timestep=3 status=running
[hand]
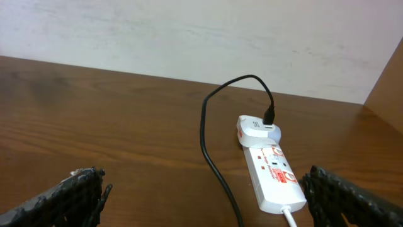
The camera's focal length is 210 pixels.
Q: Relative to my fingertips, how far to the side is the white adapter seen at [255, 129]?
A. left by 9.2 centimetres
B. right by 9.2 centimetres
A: B.
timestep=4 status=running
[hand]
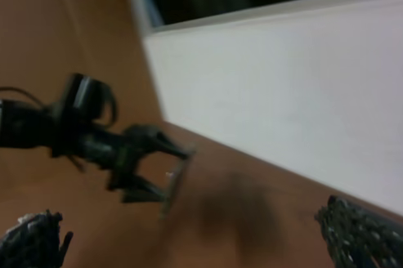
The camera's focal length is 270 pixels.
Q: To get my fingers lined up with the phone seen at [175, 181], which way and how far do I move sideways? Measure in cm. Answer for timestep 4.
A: Left by 1.0 centimetres
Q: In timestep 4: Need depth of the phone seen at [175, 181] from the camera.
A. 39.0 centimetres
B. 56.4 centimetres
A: A.
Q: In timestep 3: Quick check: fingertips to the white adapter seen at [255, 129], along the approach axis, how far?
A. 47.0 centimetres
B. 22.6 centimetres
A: B.
